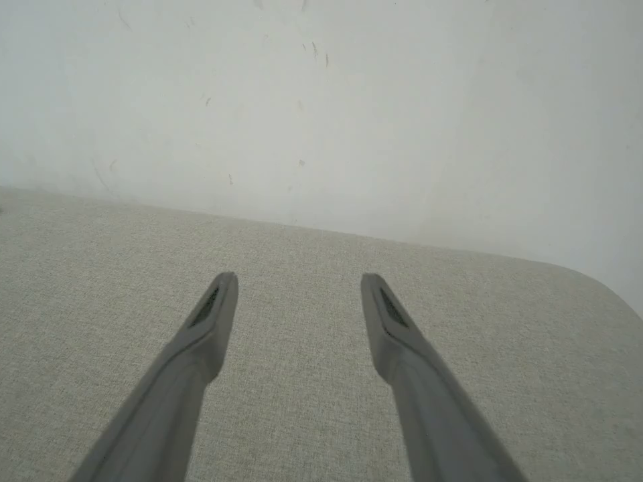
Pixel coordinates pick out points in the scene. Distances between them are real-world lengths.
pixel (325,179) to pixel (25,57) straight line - 532 mm.
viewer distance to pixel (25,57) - 490 mm.
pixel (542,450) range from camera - 227 mm.
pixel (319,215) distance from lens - 597 mm.
